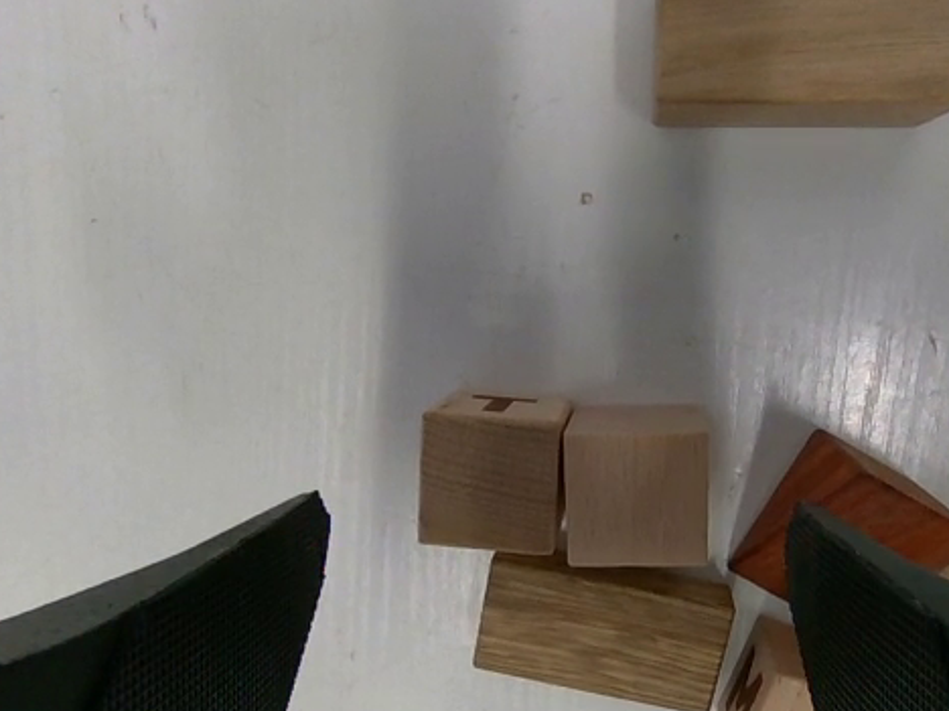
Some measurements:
Identify which of the plain cube located at (489,456) and the reddish-brown block located at (832,477) is closer to the gripper's fingertips. -> The plain cube
Is the longer tan block located at (791,31) at a distance of more than 5 cm from the gripper's fingertips, in a straight line? True or false? -> True
